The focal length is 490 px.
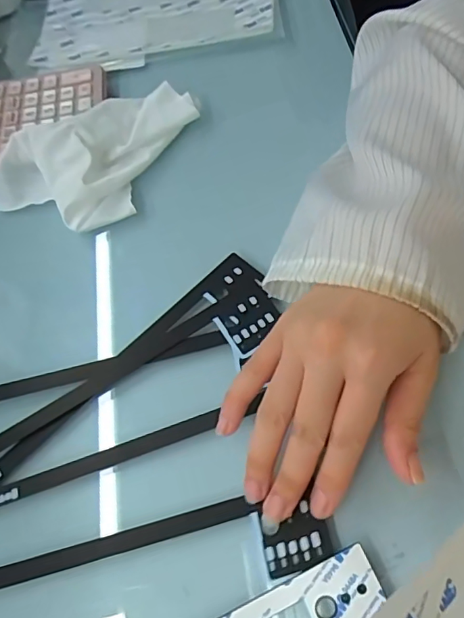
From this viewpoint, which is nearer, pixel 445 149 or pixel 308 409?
pixel 308 409

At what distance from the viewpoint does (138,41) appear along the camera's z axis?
0.47m

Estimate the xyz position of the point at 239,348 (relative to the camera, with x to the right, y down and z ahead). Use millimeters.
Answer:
(7, 25, 301)

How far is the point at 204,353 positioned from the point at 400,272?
0.14m

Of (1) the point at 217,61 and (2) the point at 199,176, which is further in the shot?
(1) the point at 217,61

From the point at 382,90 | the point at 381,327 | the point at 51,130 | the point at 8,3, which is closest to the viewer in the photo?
the point at 381,327

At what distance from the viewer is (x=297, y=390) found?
0.23 meters

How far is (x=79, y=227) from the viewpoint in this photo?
37.4 cm

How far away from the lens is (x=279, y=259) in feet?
0.96

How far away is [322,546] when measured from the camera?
23.7 cm

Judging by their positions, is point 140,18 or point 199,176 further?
point 140,18

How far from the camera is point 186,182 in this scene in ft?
1.34

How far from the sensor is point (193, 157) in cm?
41.2

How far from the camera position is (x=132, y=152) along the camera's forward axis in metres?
0.40

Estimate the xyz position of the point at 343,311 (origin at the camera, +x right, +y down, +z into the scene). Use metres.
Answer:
(0.055, 0.001, 0.229)

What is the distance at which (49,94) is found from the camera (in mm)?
447

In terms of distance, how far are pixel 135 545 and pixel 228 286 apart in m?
0.16

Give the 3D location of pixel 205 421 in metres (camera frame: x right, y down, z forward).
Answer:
(-0.013, 0.066, 0.285)

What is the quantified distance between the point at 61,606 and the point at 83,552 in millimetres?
26

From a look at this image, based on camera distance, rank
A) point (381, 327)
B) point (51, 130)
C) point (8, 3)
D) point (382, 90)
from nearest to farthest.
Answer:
point (381, 327), point (382, 90), point (51, 130), point (8, 3)

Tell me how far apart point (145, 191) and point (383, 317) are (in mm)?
239

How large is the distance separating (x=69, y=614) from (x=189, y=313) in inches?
6.83

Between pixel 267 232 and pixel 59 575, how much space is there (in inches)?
11.79
